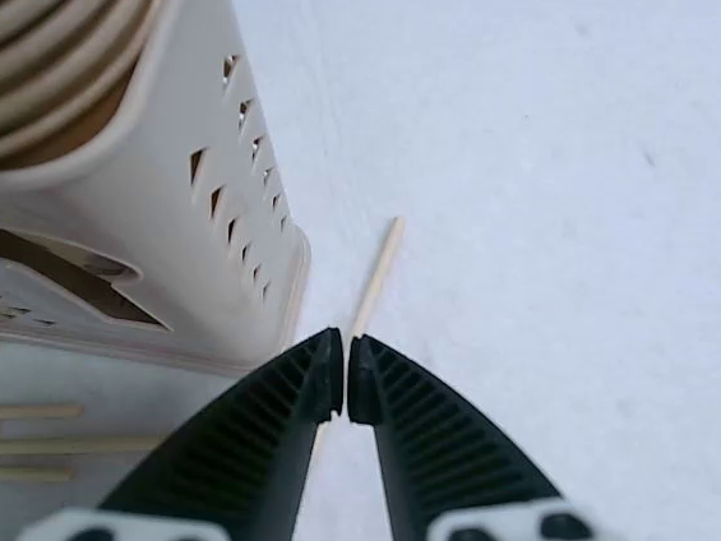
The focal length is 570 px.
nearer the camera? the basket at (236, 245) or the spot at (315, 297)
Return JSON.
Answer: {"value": "basket at (236, 245)"}
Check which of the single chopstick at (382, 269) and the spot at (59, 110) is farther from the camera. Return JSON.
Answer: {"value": "single chopstick at (382, 269)"}
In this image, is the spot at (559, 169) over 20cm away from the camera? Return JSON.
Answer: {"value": true}
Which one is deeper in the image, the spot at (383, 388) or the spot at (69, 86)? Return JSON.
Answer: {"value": "spot at (383, 388)"}
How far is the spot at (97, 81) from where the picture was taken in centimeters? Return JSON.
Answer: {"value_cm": 9.2}
